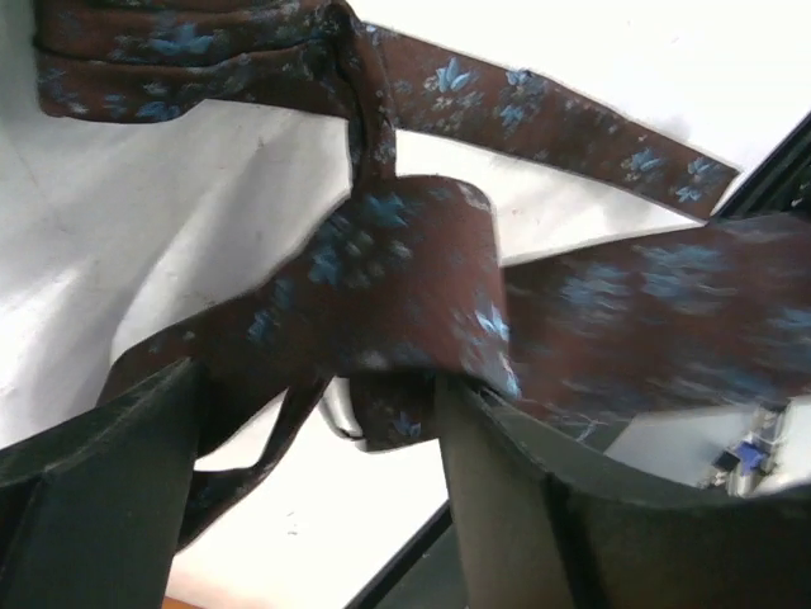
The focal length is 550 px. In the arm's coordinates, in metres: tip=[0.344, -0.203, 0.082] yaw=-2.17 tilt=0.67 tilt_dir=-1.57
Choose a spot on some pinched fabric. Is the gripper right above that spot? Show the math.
Pinched fabric: at (717, 314)
Going straight down, the gripper lands at: (216, 274)
Error right in the image ≈ 0.103 m
Error up in the image ≈ 0.012 m (as if seen from straight overhead; perspective puts the point's pixel below the landing spot)
Image right, in the arm's axes = (cos(yaw), sin(yaw)) = (cos(-2.17), sin(-2.17)) = (-0.564, -0.826)
Image up, in the arm's axes = (-sin(yaw), cos(yaw)) = (0.826, -0.564)
Move = error right · image right + error up · image up = 0.103 · (-0.564, -0.826) + 0.012 · (0.826, -0.564) = (-0.048, -0.092) m
Goal = tip + move = (0.344, -0.203) + (-0.048, -0.092) = (0.296, -0.295) m
Distance to move = √((-0.048)² + (-0.092)²) = 0.104 m
Lined up (within 0.02 m)? 0.104 ≥ 0.02, so no
